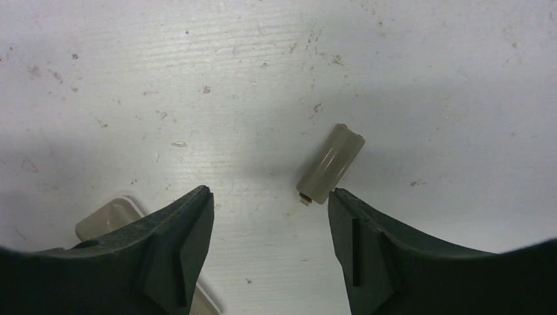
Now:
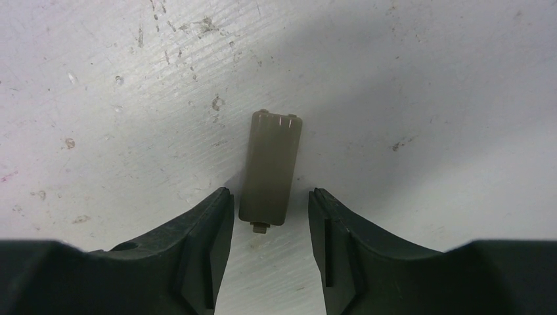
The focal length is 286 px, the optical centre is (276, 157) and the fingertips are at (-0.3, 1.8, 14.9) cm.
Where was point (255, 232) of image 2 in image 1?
[301, 202]
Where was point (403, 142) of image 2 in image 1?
[419, 182]
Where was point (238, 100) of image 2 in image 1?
[331, 111]
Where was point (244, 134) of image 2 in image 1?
[324, 135]
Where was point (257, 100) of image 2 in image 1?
[343, 117]
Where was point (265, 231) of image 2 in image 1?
[308, 204]
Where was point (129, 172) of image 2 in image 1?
[235, 126]
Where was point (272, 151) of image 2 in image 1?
[337, 153]
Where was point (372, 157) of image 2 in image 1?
[395, 184]
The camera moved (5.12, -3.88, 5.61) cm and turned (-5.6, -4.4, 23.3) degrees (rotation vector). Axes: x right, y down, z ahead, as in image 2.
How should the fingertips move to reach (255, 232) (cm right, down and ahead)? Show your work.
Match in image 1: (301, 202)
Lens distortion: small
Corrected for the turn = (301, 202) rotated by (5.6, 4.4, -23.3) degrees = (333, 157)
Disparity in x = 333 - 255 = 78 px
Pixels from centre = 333 - 276 = 57 px
Depth = (focal length · move right - pixels from centre · move ahead) / disparity = (286 · 5.12 - 57 · 5.61) / 78 = (1464.32 - 319.77) / 78 = 1144.55 / 78 = 14.7 cm
Right of the camera = (x - centre x) · depth / focal length = (255 - 276) · 14.7 / 286 = -1.1 cm
Down from the camera = (y - centre y) · depth / focal length = (232 - 157) · 14.7 / 286 = 3.9 cm
From the fingertips = (right, down, depth) - fingertips = (-1.1, 3.9, 14.7) - (-0.3, 1.8, 14.9) = (-0.8, 2.1, -0.2) cm
Between the fingers? maybe
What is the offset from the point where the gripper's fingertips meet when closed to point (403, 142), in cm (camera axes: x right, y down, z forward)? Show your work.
Match in image 1: (419, 182)
Lens distortion: small
Corrected for the turn = (419, 182) rotated by (5.6, 4.4, -23.3) degrees = (440, 89)
Disparity in y = 89 - 142 = -53 px
Pixels from centre = 89 - 157 = -68 px
Depth = (focal length · move down - pixels from centre · move ahead) / disparity = (286 · (-3.88) - (-68) · 5.61) / (-53) = (-1109.68 - (-381.48)) / (-53) = -728.2 / (-53) = 13.7 cm
Right of the camera = (x - centre x) · depth / focal length = (403 - 276) · 13.7 / 286 = 6.1 cm
Down from the camera = (y - centre y) · depth / focal length = (142 - 157) · 13.7 / 286 = -0.7 cm
From the fingertips = (right, down, depth) - fingertips = (6.1, -0.7, 13.7) - (-0.3, 1.8, 14.9) = (6.4, -2.5, -1.2) cm
Between the fingers? no
